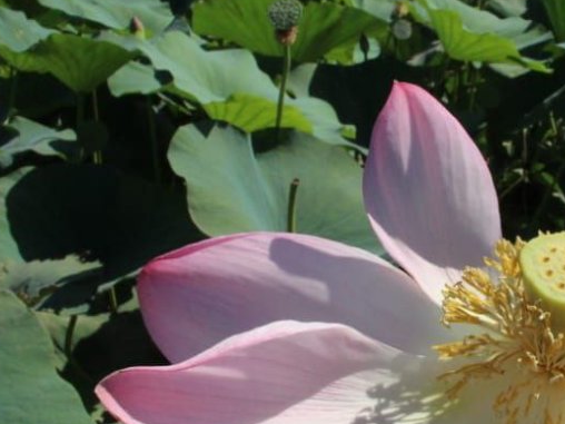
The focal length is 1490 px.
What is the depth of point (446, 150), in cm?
45.2
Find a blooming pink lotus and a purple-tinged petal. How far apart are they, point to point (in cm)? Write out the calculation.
Blooming pink lotus: pixel (564, 368), depth ~ 41.1 cm
Purple-tinged petal: pixel (288, 402), depth ~ 38.7 cm
Gap in the image plane ~ 7.4 cm
Depth gap = 41.1 - 38.7 = 2.4 cm
Distance = sqrt(gap in the image plane**2 + depth gap**2) = sqrt(7.4**2 + 2.4**2) = 7.8 cm
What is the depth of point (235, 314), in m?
0.41
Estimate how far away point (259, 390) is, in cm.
37.8
